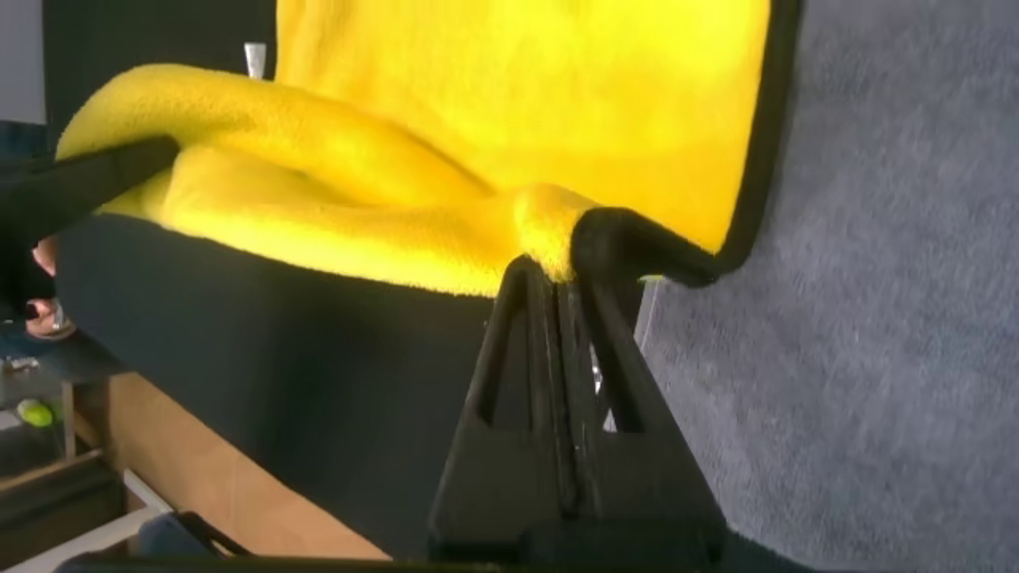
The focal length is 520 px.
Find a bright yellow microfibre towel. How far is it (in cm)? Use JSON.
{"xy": [457, 120], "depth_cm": 25.2}
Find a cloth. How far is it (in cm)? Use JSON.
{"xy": [833, 360], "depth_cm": 19.1}
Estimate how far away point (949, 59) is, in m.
0.161
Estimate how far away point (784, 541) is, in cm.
20.7
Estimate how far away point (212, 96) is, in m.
0.225
